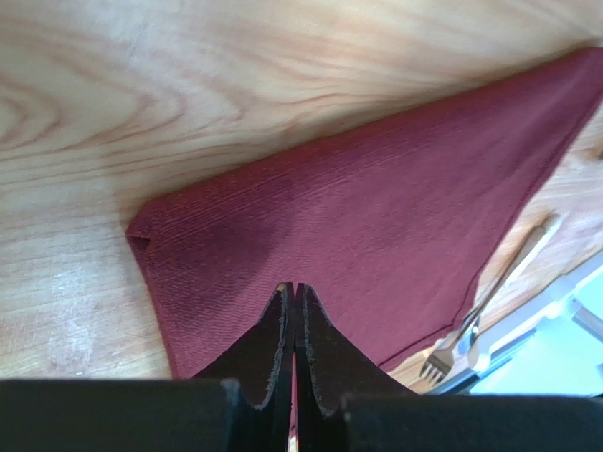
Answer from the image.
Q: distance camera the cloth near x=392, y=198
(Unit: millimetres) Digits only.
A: 204
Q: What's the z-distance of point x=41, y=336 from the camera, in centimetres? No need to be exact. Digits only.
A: 14
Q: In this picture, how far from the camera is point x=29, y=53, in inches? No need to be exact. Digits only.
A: 4
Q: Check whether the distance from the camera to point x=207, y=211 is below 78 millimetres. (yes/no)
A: no
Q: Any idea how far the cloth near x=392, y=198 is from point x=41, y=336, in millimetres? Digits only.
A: 143
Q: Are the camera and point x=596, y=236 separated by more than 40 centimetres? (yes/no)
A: yes
